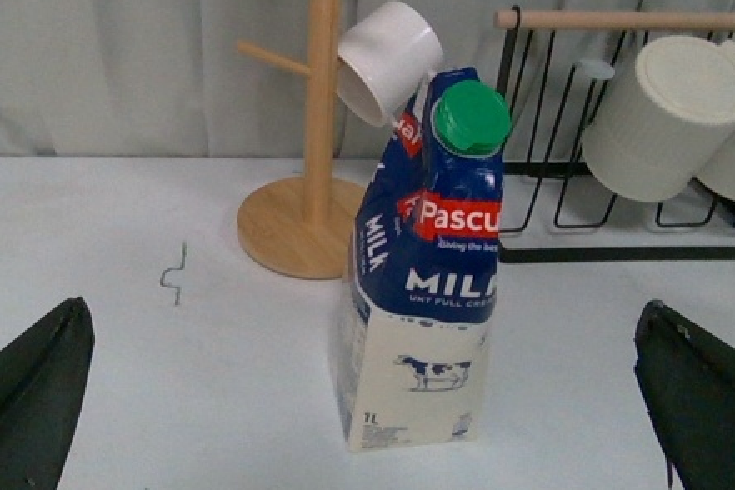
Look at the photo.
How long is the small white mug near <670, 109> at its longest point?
around 12.4 cm
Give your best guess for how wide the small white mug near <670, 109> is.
7.7 cm or so.
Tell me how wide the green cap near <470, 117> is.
Best guess: 3.1 cm.
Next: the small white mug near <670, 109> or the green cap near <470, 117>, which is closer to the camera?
Closer: the green cap
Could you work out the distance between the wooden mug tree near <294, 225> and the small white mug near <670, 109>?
Straight line: 27.3 cm.
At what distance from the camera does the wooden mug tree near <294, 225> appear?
I'd estimate 52.5 cm.
